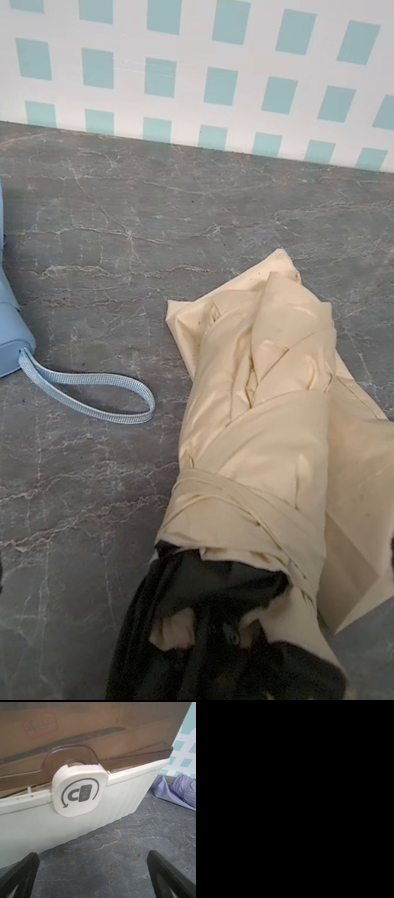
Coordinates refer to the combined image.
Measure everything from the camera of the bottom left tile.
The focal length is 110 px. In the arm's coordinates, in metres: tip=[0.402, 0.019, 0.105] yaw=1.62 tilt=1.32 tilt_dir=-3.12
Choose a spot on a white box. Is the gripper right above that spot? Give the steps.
White box: at (17, 829)
Going straight down, the gripper lands at: (84, 886)
Gap right in the image ~ -0.073 m
Gap up in the image ~ 0.024 m
Image right, in the arm's axes = (cos(yaw), sin(yaw)) = (cos(1.62), sin(1.62)) = (-0.049, 0.999)
Image up, in the arm's axes = (-sin(yaw), cos(yaw)) = (-0.999, -0.049)
Move = gap right * image right + gap up * image up = -0.073 * (-0.049, 0.999) + 0.024 * (-0.999, -0.049) = (-0.020, -0.074) m
Goal = tip + move = (0.402, 0.019) + (-0.020, -0.074) = (0.382, -0.055) m
Distance to move = sqrt((-0.020)**2 + (-0.074)**2) = 0.077 m
Lined up (within 0.02 m)? 0.077 >= 0.02, so no
